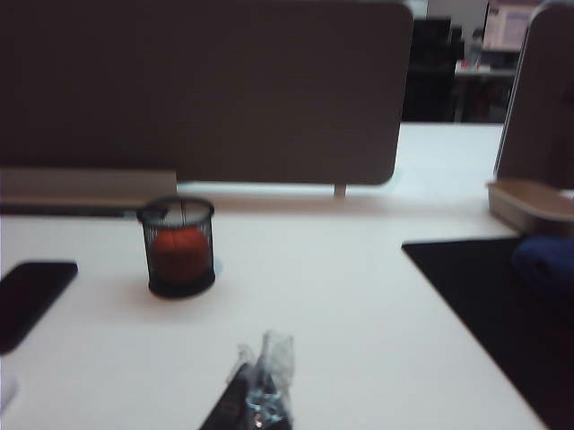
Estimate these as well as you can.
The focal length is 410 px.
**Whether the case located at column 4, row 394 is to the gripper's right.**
no

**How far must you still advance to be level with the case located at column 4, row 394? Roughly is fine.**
approximately 16 cm

